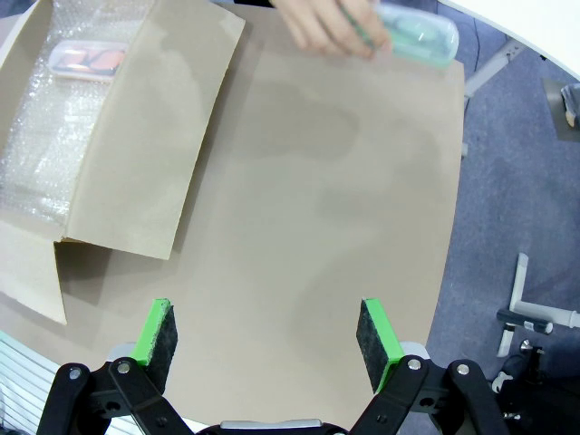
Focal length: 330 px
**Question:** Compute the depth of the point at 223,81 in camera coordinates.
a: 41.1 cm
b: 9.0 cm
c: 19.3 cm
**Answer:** a

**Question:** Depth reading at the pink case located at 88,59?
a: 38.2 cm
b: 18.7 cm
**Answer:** a

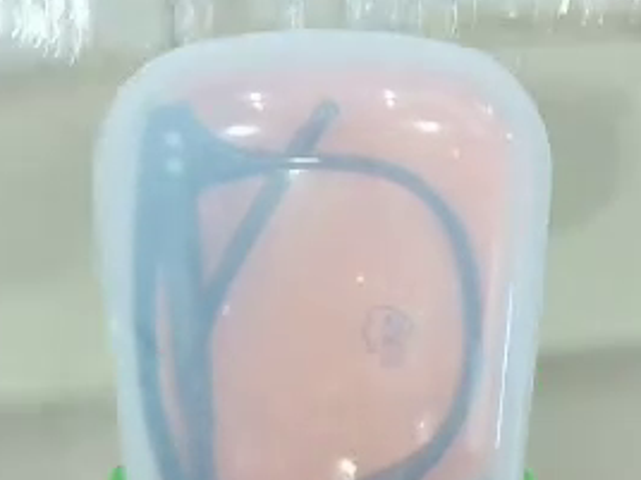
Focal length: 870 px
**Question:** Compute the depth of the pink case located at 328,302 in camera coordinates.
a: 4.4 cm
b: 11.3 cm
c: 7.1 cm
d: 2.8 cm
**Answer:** b

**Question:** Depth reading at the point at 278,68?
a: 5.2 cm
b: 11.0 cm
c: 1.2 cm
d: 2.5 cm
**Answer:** b

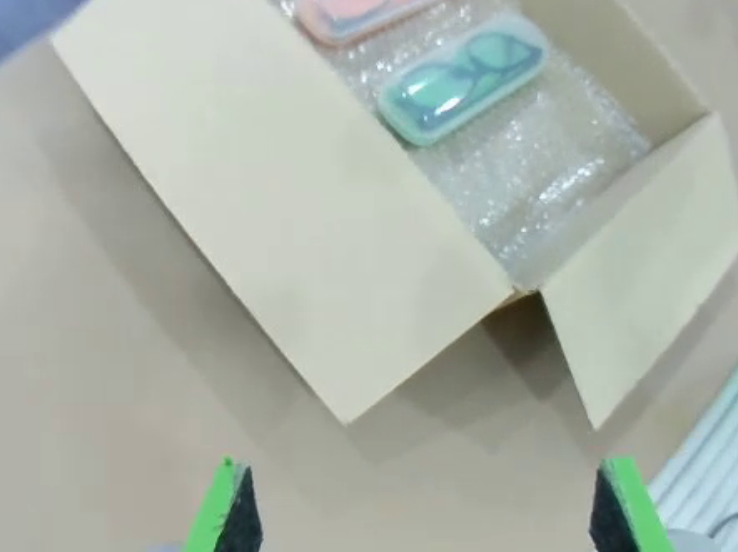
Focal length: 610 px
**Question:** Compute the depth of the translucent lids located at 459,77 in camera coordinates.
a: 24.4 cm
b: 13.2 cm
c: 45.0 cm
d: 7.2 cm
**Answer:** c

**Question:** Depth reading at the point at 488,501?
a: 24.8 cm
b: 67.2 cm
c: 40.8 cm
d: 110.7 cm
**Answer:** c

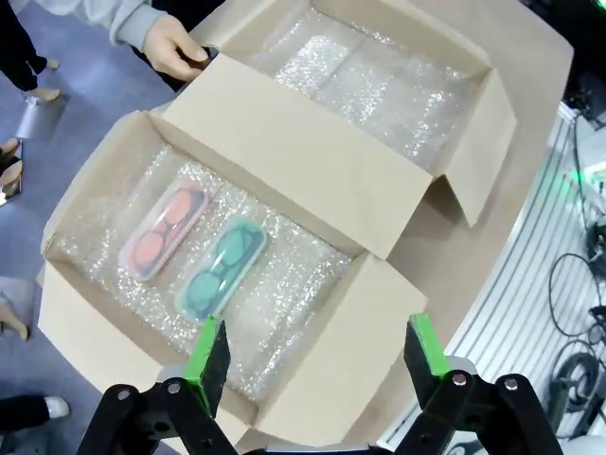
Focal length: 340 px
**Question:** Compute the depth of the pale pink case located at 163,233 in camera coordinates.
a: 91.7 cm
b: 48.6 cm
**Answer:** b

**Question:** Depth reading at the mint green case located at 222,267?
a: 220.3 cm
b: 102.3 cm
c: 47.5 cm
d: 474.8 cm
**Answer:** c

